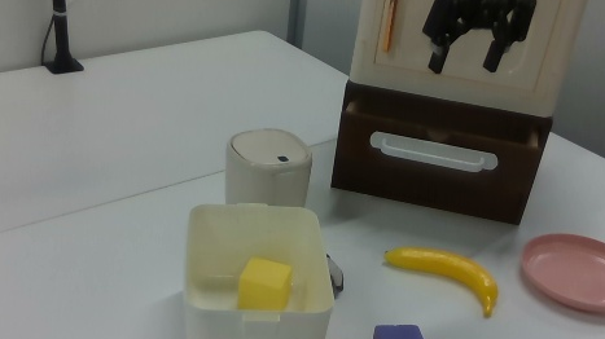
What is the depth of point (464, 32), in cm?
98.9
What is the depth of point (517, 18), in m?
1.032
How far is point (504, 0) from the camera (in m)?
0.991
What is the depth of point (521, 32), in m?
1.036
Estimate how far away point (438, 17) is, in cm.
97.3
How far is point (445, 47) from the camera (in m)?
1.002
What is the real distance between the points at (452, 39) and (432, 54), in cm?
3.5
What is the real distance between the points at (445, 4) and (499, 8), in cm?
7.8
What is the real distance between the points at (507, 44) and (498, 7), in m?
0.064
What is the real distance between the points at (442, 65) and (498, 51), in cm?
9.1
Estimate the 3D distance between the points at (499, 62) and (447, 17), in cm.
12.8
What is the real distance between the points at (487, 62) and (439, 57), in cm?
9.6
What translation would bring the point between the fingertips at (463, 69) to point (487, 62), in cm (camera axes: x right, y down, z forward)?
3.8, -1.2, 1.9
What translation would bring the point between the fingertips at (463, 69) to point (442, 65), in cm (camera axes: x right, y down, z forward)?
-3.5, 0.2, -3.4
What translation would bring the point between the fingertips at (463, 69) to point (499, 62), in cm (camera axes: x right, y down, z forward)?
5.0, -1.0, 0.5
